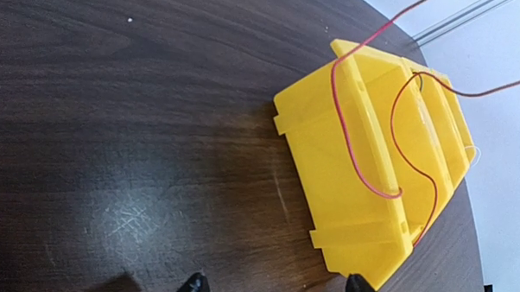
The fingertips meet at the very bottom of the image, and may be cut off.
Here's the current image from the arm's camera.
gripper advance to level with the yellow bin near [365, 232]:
72 millimeters
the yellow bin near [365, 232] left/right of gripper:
Right
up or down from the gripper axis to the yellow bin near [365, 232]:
Down
